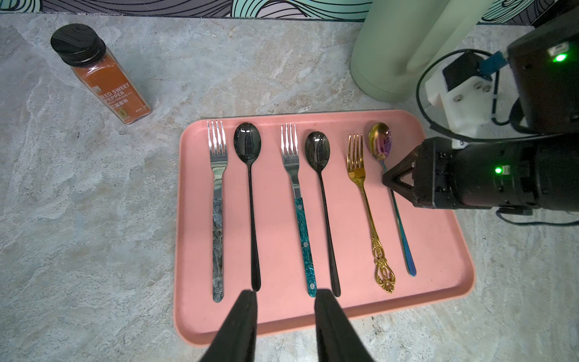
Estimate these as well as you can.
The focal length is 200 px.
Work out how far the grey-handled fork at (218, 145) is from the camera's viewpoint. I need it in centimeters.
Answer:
About 29.6 cm.
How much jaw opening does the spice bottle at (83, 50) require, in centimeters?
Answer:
The spice bottle at (83, 50): about 4.3 cm.
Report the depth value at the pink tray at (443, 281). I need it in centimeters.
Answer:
27.0 cm from the camera.
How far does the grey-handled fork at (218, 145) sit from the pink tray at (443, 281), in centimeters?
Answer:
Roughly 35.6 cm.
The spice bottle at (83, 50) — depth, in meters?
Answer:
0.210 m from the camera.
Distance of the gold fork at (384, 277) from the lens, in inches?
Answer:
Depth: 10.4 in.
